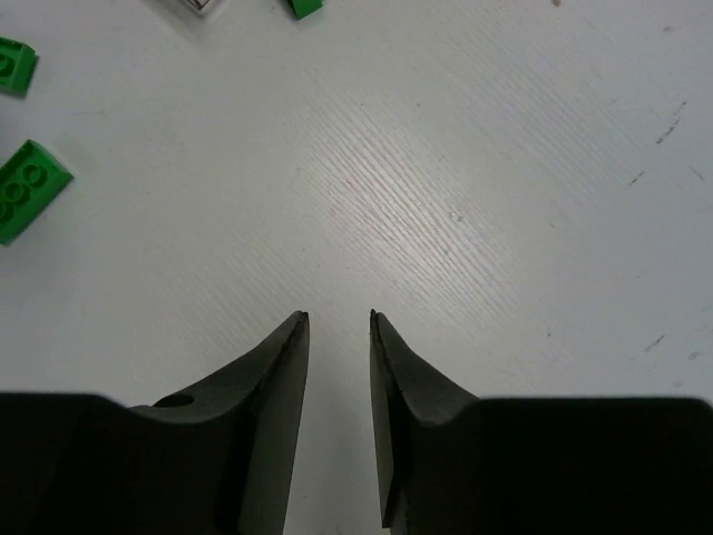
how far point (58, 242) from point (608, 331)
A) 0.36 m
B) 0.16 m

A)

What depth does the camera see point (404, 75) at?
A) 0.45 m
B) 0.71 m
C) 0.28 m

C)

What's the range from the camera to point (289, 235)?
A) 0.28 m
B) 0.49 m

A)

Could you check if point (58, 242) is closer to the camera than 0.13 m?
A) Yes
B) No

B)

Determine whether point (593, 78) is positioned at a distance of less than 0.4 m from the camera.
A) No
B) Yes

B)

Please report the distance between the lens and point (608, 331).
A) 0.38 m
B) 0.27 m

B)

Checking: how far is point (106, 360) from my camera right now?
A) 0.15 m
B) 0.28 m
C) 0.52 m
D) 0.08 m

B)

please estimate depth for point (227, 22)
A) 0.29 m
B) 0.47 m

A)

